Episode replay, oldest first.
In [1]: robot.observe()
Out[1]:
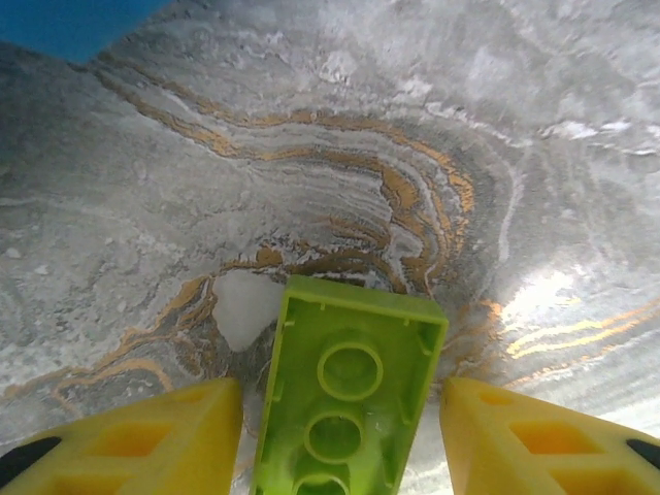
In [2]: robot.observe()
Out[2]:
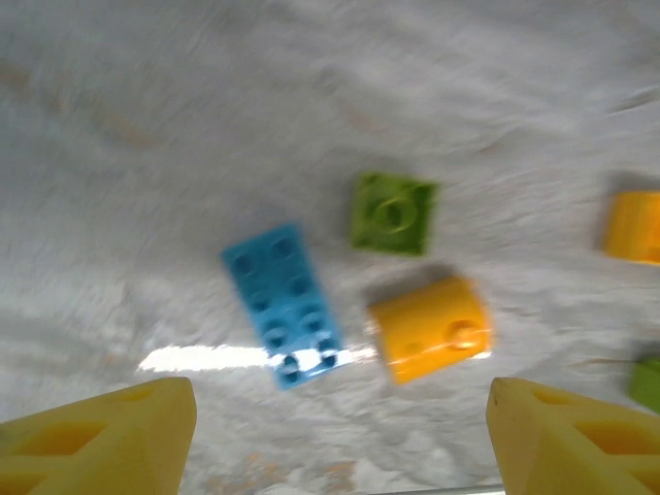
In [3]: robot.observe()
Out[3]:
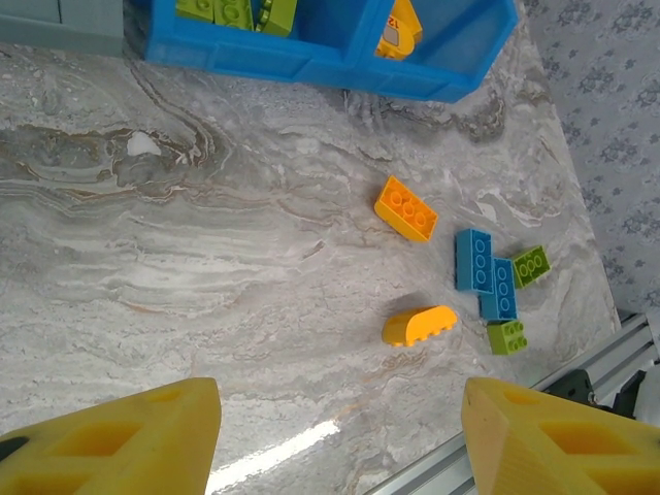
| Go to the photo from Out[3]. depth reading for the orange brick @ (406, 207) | 38cm |
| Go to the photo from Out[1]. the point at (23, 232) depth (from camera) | 9cm |
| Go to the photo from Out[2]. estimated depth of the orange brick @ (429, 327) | 16cm |
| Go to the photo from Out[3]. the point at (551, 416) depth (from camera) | 7cm |
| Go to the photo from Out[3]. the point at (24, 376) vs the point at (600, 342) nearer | the point at (24, 376) |
